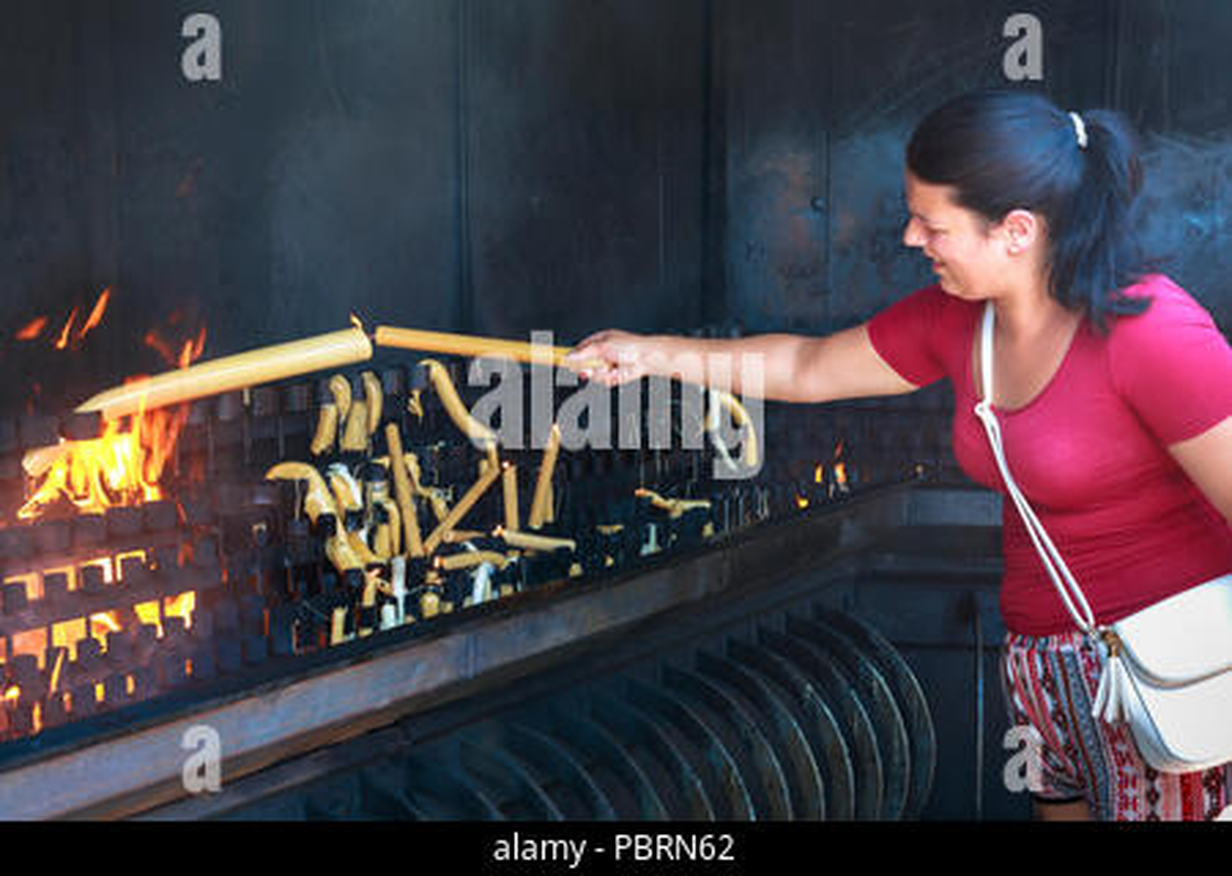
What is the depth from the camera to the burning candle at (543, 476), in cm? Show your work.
Opposite edges: (555, 424), (539, 528)
Real span across the view ≈ 23.1 cm
Span in the image = √((555 - 539)² + (528 - 424)²) = 105 px
Focal length ≈ 1430 px
Distance from the camera = focal length · real span / span in the image = 1430 · 23.1 / 105 = 314.6 cm
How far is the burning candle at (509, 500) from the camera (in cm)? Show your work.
Opposite edges: (509, 462), (511, 530)
Real span across the view ≈ 14.6 cm
Span in the image = √((511 - 509)² + (530 - 462)²) = 68 px
Distance from the camera = focal length · real span / span in the image = 1430 · 14.6 / 68 = 307.0 cm
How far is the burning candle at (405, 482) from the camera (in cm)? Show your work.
Opposite edges: (392, 423), (415, 556)
Real span across the view ≈ 26.8 cm
Span in the image = √((415 - 392)² + (556 - 423)²) = 135 px
Distance from the camera = focal length · real span / span in the image = 1430 · 26.8 / 135 = 283.9 cm
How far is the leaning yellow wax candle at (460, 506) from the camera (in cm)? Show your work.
Opposite edges: (499, 466), (424, 551)
Real span across the view ≈ 23.4 cm
Span in the image = √((499 - 424)² + (551 - 466)²) = 113 px
Distance from the camera = focal length · real span / span in the image = 1430 · 23.4 / 113 = 296.1 cm
